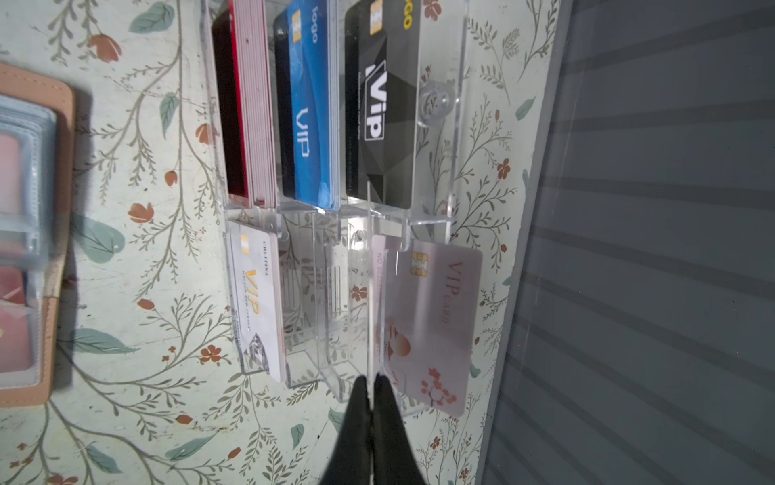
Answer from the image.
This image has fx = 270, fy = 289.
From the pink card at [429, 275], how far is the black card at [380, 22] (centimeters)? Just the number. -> 10.9
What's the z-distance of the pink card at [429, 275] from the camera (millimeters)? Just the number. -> 137
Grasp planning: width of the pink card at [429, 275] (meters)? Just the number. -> 0.047
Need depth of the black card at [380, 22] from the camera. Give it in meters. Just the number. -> 0.117
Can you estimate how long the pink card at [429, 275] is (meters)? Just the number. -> 0.086
